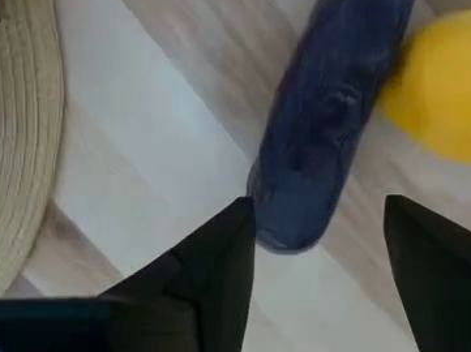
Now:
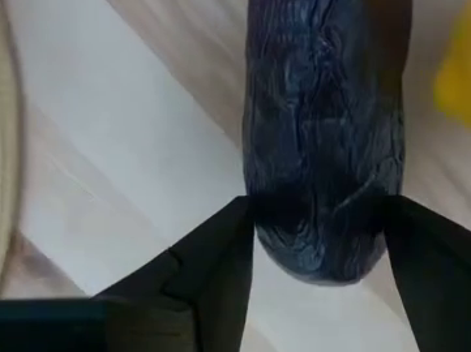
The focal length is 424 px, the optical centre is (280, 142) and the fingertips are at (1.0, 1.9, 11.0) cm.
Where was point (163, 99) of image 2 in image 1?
[181, 104]
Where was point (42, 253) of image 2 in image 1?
[70, 220]
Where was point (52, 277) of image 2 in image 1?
[76, 240]
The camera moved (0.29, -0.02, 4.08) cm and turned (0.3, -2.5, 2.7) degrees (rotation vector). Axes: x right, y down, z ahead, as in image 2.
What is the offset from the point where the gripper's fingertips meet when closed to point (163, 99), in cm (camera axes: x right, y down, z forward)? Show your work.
Match in image 1: (181, 104)
Lens distortion: small
Corrected for the turn = (181, 104) rotated by (-0.3, 2.5, -2.7) degrees = (199, 111)
Parallax in x = 199 - 163 = 36 px
Pixels from centre = 199 - 280 = -81 px
Depth = (focal length * move right - pixels from centre * move ahead) / parallax = (424 * 0.29 - (-81) * 4.08) / 36 = (122.96 - (-330.48)) / 36 = 453.44 / 36 = 12.6 cm
Right of the camera = (x - centre x) * depth / focal length = (163 - 280) * 12.6 / 424 = -3.5 cm
Down from the camera = (y - centre y) * depth / focal length = (99 - 142) * 12.6 / 424 = -1.3 cm
Offset = (right, down, depth) - fingertips = (-3.5, -1.3, 12.6) - (1.0, 1.9, 11.0) = (-4.5, -3.2, 1.6) cm
Between the fingers? no
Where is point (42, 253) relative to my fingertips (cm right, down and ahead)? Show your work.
Match in image 1: (70, 220)
Lens distortion: small
Corrected for the turn = (70, 220) rotated by (-0.3, 2.5, -2.7) degrees = (96, 230)
Parallax in x = 96 - 42 = 54 px
Pixels from centre = 96 - 280 = -184 px
Depth = (focal length * move right - pixels from centre * move ahead) / parallax = (424 * 0.29 - (-184) * 4.08) / 54 = (122.96 - (-750.72)) / 54 = 873.68 / 54 = 16.2 cm
Right of the camera = (x - centre x) * depth / focal length = (42 - 280) * 16.2 / 424 = -9.1 cm
Down from the camera = (y - centre y) * depth / focal length = (253 - 142) * 16.2 / 424 = 4.2 cm
Offset = (right, down, depth) - fingertips = (-9.1, 4.2, 16.2) - (1.0, 1.9, 11.0) = (-10.1, 2.3, 5.2) cm
Between the fingers? no
